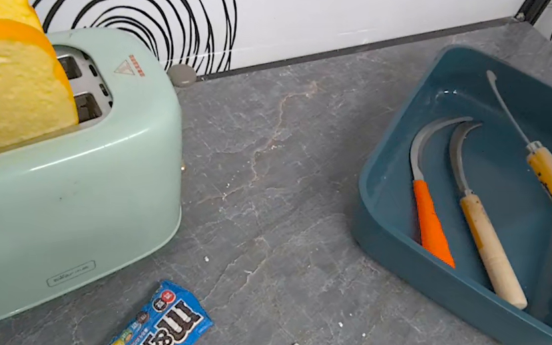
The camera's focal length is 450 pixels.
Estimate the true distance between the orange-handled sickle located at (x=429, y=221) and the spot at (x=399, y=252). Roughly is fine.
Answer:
Approximately 9 cm.
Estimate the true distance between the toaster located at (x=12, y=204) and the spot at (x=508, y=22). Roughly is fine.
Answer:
Approximately 89 cm.
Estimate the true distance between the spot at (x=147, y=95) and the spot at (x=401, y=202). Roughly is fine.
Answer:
Approximately 32 cm.
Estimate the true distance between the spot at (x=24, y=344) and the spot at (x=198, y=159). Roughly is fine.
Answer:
Approximately 24 cm.
